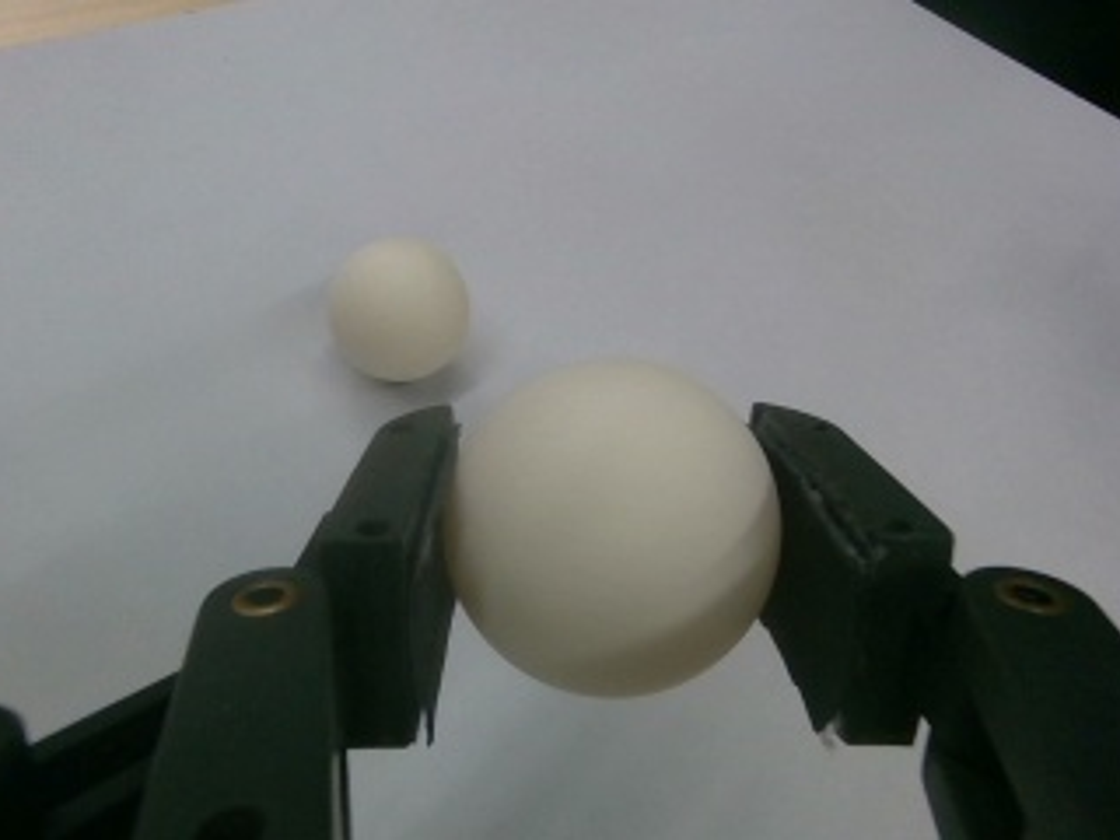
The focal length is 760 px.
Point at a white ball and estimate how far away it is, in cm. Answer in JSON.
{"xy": [397, 295], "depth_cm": 20.1}
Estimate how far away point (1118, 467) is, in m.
0.27
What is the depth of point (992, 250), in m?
0.33
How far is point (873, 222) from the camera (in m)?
0.32
